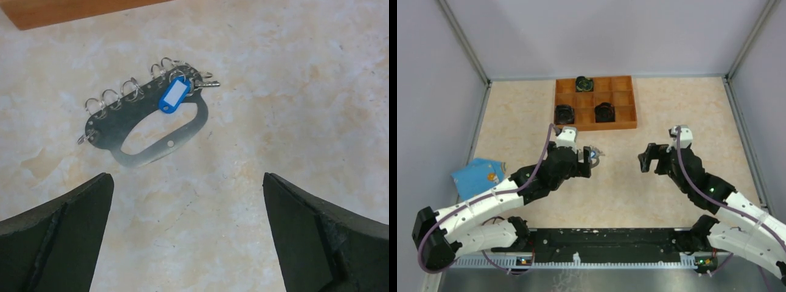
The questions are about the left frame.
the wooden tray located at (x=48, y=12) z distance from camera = 0.28m
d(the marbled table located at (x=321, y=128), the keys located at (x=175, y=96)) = 0.19m
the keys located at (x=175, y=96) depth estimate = 0.31m
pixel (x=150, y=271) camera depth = 0.28m
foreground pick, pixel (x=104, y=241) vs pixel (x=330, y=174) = Pixel (x=104, y=241)
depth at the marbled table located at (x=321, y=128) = 0.34m
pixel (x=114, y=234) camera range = 0.28m
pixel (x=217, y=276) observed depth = 0.29m
